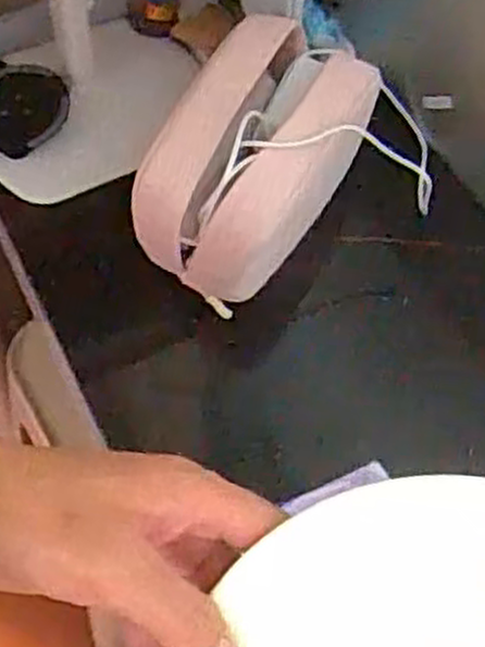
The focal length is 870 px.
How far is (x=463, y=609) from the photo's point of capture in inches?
12.57

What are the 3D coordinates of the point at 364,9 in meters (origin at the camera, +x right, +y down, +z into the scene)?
(0.112, -0.287, 0.772)

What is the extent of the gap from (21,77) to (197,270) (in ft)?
0.91

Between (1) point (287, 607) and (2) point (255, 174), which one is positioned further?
(2) point (255, 174)

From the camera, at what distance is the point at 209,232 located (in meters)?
0.64

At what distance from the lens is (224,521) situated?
316mm

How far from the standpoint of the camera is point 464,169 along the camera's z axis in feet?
2.48

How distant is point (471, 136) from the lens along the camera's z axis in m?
0.75

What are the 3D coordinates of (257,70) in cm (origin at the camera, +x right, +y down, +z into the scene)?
(1.1, -20.0, 66.6)

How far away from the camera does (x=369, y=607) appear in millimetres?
323

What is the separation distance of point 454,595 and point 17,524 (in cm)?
15.3

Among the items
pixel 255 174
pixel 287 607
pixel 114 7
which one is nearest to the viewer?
pixel 287 607

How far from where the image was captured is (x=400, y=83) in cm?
78.0

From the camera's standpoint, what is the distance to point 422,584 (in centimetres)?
32.1

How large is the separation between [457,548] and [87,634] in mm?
1076

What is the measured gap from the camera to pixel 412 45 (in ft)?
2.48

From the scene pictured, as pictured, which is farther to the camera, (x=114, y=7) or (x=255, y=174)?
(x=114, y=7)

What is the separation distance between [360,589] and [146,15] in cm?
64.9

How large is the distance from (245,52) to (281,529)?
17.78 inches

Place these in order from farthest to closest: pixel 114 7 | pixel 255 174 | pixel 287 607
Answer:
pixel 114 7
pixel 255 174
pixel 287 607

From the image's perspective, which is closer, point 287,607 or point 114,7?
point 287,607

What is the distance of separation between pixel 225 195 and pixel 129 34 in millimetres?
290

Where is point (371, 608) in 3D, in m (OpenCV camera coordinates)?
(0.045, 0.099, 0.323)
